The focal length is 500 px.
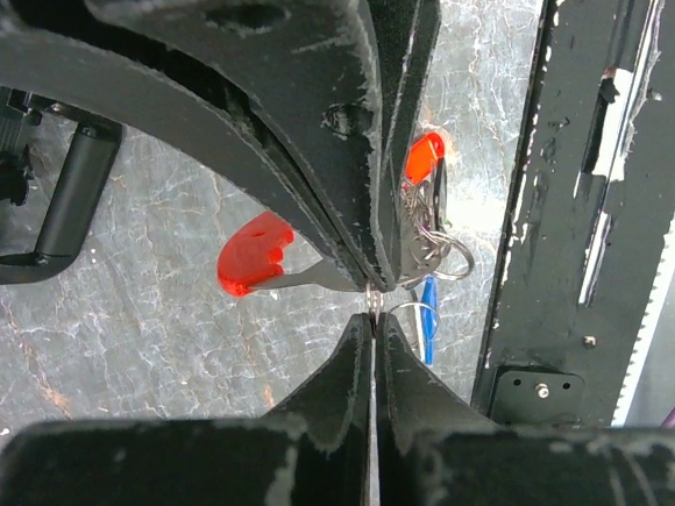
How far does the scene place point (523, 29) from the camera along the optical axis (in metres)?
0.308

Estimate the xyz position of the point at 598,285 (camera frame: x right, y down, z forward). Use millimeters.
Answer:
(195, 24, 359)

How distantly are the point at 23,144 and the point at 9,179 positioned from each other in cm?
2.9

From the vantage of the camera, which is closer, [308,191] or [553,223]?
[308,191]

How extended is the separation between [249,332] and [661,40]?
346 millimetres

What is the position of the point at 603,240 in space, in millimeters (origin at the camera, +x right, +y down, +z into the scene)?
(192, -9, 346)

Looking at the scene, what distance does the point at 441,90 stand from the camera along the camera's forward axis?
323mm

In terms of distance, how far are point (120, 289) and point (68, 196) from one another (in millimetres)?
79

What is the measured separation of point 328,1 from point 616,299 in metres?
0.381

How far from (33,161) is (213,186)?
12.0 centimetres

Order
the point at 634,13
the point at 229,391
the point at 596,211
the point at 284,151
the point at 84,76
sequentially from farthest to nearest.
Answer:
the point at 229,391
the point at 596,211
the point at 634,13
the point at 284,151
the point at 84,76

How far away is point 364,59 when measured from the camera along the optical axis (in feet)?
0.206

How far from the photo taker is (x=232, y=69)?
0.063m

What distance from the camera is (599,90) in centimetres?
31.6

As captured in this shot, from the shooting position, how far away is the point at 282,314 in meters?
0.383

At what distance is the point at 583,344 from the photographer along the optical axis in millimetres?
375

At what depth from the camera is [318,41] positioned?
57 millimetres

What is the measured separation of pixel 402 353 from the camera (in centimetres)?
10.6

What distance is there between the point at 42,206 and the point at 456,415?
1.203 ft

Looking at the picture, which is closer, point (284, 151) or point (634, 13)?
point (284, 151)

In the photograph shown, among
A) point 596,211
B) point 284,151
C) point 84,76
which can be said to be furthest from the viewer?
point 596,211

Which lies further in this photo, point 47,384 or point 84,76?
point 47,384

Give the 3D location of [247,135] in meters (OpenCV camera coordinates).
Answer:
(-0.015, -0.019, 0.084)
